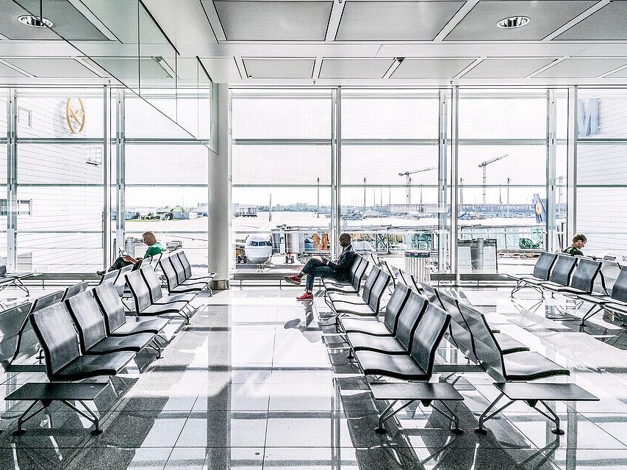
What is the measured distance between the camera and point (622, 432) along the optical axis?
334 cm

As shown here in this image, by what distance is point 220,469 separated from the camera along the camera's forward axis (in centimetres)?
275

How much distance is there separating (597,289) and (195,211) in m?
7.16

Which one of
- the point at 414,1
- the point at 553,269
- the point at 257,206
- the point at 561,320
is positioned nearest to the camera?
the point at 414,1

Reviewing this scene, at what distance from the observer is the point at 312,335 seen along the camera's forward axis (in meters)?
5.84

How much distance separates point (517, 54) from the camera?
7.26 metres

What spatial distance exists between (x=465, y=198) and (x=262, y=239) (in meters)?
4.29

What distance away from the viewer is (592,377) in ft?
14.6

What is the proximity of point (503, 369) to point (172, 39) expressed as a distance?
5.58 m

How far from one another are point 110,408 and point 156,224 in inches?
254

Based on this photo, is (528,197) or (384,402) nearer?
(384,402)

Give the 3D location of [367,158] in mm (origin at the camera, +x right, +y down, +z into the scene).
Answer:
(1098, -1566, 9596)

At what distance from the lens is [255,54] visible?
702cm

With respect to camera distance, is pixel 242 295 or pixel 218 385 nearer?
pixel 218 385

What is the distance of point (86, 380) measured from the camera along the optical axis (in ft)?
10.4

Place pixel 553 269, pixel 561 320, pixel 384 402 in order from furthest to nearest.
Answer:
pixel 553 269 > pixel 561 320 > pixel 384 402

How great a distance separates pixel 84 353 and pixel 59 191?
22.1 feet

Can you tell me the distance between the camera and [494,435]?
326 centimetres

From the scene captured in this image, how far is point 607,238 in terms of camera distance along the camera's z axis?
10.0 metres

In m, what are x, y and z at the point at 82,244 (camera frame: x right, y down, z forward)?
(-4.76, 0.19, 9.45)

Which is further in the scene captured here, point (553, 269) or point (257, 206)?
point (257, 206)

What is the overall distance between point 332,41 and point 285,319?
3.97 m

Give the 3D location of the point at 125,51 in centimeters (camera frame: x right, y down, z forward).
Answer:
(-174, -170, 426)
